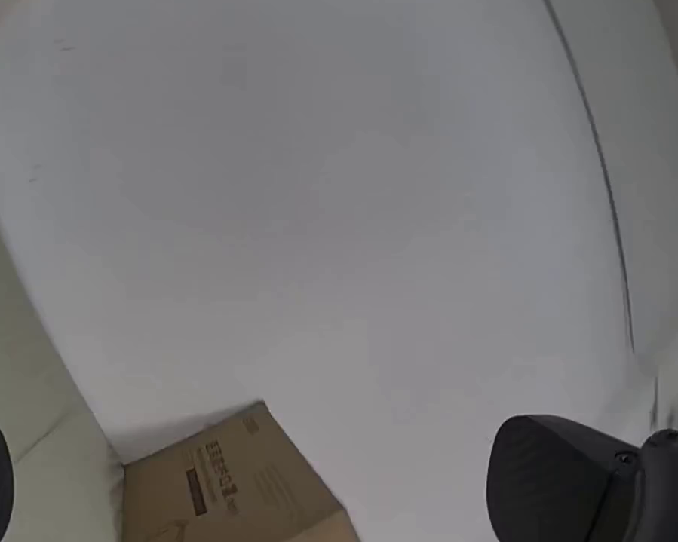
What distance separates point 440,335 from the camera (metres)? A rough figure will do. 1.66 metres.
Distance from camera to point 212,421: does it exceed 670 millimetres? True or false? True.
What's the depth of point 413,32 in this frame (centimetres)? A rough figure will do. 148 centimetres.
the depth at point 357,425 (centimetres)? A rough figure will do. 154 centimetres.
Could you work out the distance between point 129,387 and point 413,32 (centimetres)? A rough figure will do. 161 centimetres.
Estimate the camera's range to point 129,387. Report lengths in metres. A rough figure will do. 1.15 metres.
